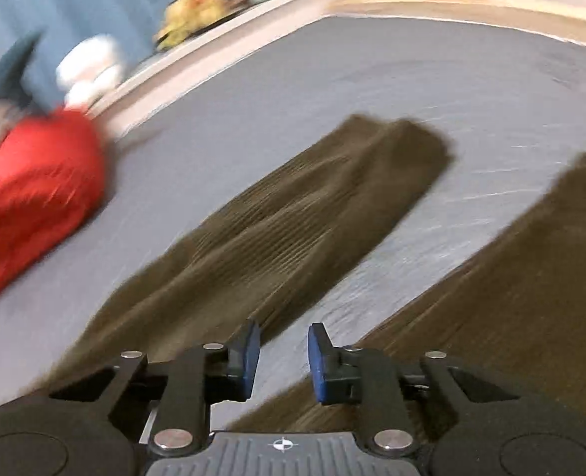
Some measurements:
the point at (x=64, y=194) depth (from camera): 27 inches.
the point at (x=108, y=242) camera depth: 25 inches.
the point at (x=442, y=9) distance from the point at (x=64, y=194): 37 inches.
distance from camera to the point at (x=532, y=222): 10 inches.
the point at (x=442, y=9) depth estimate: 28 inches.
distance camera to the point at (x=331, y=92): 26 inches.
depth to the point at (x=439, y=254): 12 inches.
